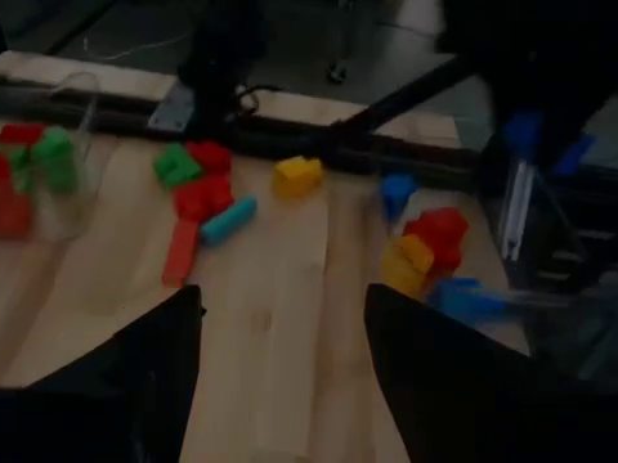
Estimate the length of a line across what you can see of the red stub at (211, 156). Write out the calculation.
Actual size ≈ 4.6 cm
Edges: (192, 156), (231, 156)
Size in pixels = 231 − 192 = 39 px
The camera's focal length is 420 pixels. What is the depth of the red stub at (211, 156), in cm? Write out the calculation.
Depth = focal length × actual size ÷ size in pixels = 420 × 4.6 ÷ 39 = 49.5 cm
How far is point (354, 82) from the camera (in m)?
2.586
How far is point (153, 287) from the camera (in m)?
0.402
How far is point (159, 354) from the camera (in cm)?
7.0
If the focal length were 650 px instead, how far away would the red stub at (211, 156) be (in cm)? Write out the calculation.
Depth = focal length × actual size ÷ size in pixels = 650 × 4.6 ÷ 39 = 76.7 cm
